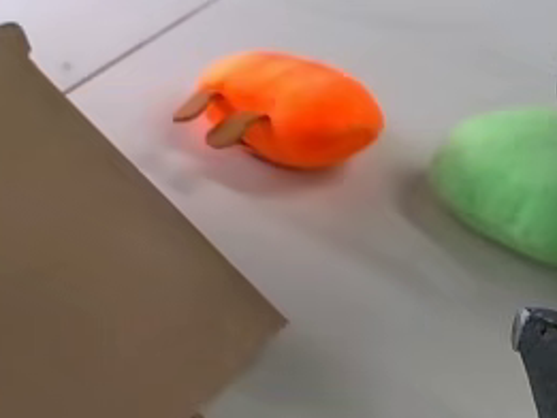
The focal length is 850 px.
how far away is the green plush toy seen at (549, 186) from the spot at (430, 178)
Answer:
That's roughly 5.8 centimeters.
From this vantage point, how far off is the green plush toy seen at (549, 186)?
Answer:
The depth is 37.3 centimeters.
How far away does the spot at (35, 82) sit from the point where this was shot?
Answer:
30.7 centimeters, roughly.
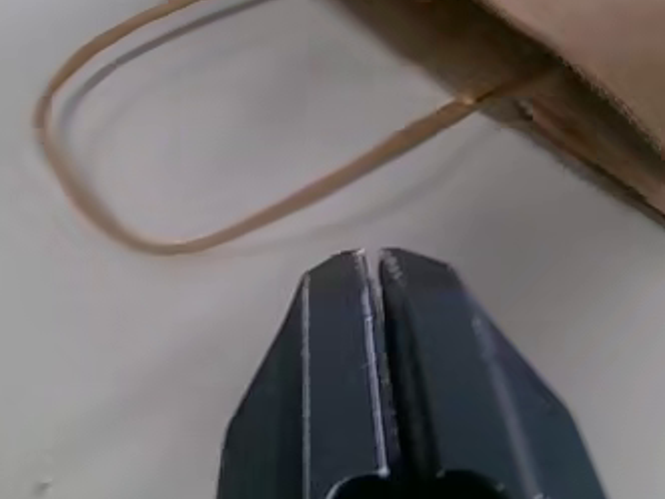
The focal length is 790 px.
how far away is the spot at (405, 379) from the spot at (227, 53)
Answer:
That's roughly 15.5 centimeters.
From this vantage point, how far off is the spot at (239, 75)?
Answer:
The depth is 20.3 centimeters.
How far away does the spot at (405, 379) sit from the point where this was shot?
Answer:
7.1 centimeters, roughly.
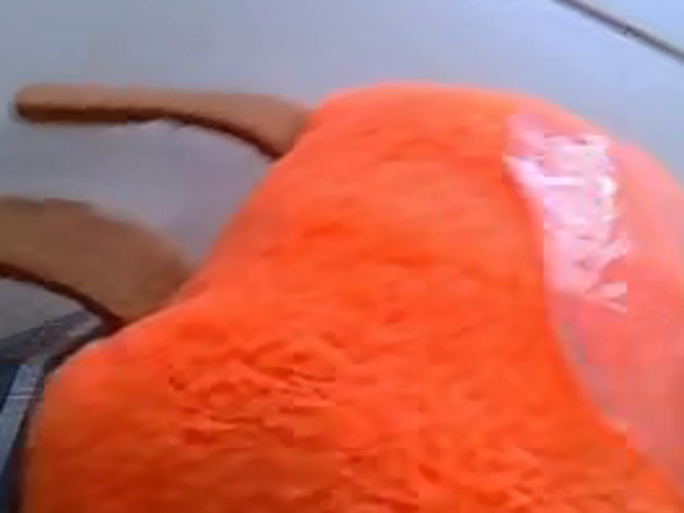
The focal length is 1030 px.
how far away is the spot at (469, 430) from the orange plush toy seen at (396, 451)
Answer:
That's roughly 0.5 centimeters.
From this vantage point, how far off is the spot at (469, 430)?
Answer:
The depth is 7.1 centimeters.
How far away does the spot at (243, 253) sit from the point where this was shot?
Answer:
8.7 centimeters, roughly.
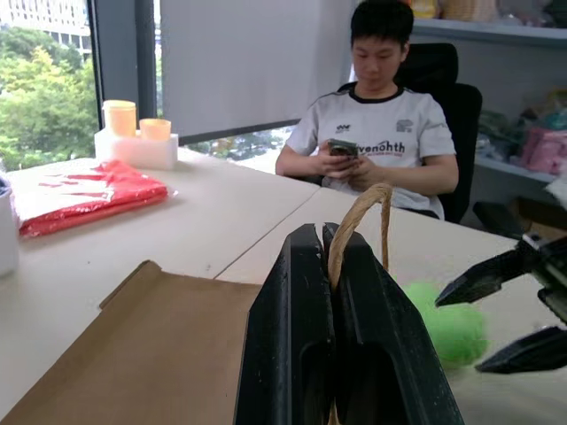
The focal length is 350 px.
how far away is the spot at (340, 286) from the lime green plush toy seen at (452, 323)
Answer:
That's roughly 28.4 centimeters.
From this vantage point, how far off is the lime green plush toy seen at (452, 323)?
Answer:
The depth is 30.3 centimeters.
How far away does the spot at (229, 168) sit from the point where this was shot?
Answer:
76.8 centimeters, roughly.
